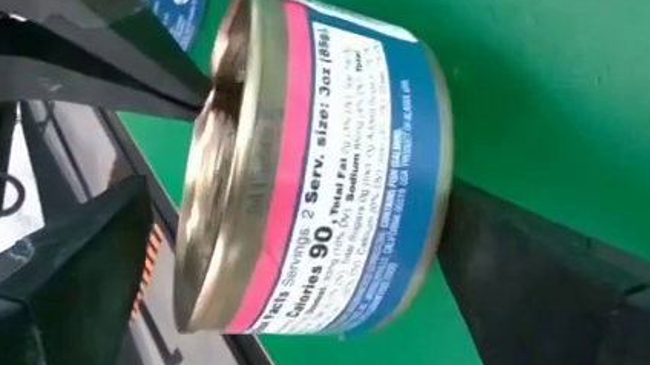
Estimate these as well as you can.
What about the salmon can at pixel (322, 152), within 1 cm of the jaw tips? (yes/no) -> no
